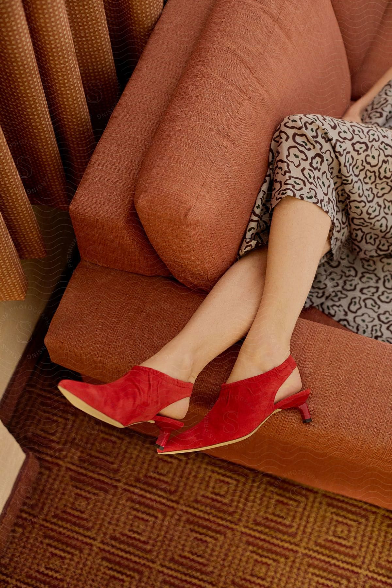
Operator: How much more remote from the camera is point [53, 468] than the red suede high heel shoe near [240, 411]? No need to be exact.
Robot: 0.3 m
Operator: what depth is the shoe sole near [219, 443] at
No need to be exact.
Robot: 1.1 m
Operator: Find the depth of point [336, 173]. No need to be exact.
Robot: 1.3 m
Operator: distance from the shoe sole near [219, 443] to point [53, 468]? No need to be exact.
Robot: 0.5 m
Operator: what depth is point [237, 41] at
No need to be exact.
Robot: 1.2 m
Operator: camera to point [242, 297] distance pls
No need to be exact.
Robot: 1.2 m
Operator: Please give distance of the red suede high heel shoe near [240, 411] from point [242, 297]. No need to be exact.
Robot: 0.2 m
